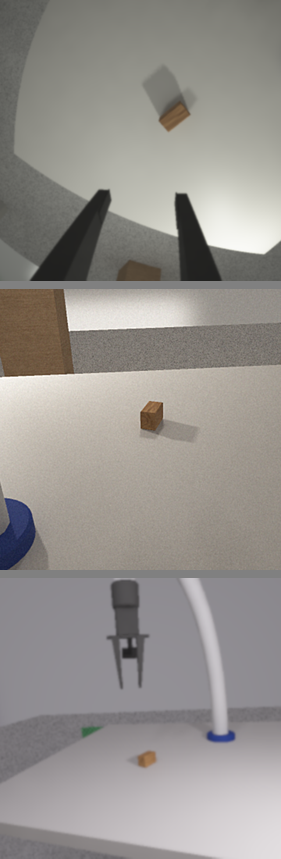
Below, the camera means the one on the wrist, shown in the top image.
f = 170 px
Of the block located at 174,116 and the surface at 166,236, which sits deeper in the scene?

the surface at 166,236

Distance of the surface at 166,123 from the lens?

about 255 mm

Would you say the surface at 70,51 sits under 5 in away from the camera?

no

